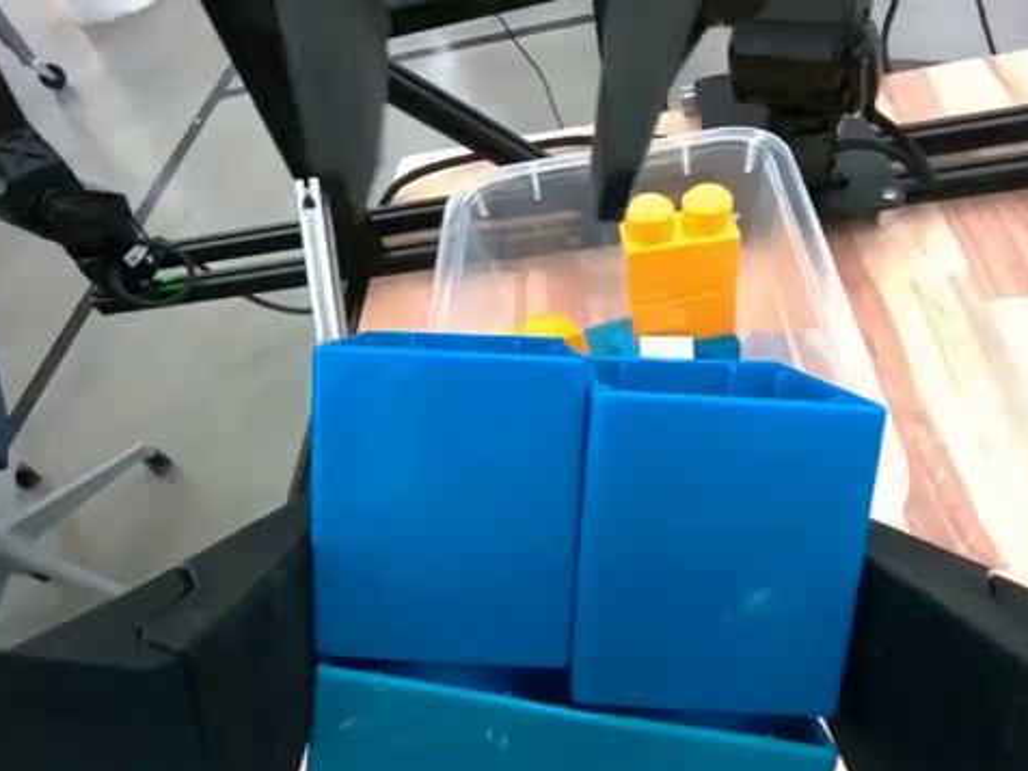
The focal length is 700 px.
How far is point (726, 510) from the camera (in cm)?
7.5
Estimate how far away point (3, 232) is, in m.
2.67
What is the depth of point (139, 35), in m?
3.66
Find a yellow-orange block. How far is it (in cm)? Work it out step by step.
Position in the image: (679, 245)
Opposite edges: (626, 269), (740, 257)
Size in the image = √((740 − 626)² + (269 − 257)²) = 115 px
Real size ≈ 6.4 cm
Distance from the camera = focal length × real size ÷ size in the image = 700 × 6.4 ÷ 115 = 39.0 cm
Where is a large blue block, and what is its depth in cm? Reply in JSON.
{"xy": [400, 726], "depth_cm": 8.1}
